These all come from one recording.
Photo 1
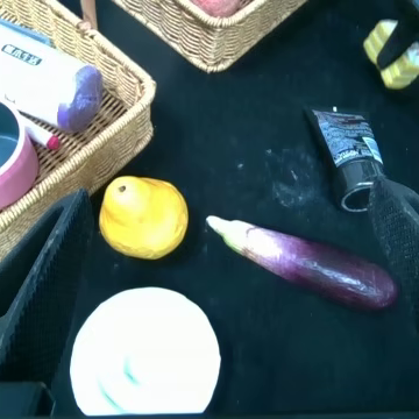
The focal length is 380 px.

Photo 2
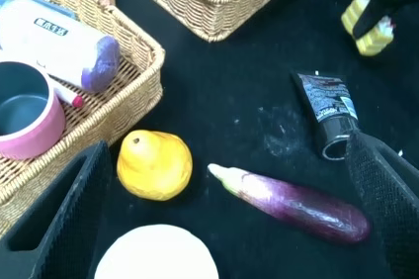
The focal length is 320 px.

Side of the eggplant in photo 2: right.
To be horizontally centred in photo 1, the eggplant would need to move left.
